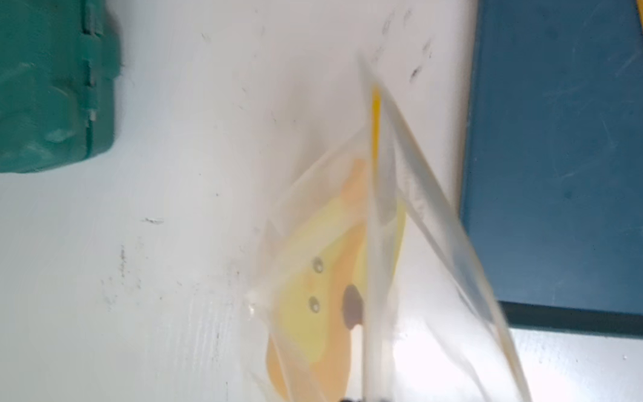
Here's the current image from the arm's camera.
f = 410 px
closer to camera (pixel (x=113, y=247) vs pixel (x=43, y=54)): pixel (x=43, y=54)
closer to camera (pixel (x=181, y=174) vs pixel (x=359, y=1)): pixel (x=359, y=1)
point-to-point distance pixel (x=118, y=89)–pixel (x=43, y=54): 2.0 inches
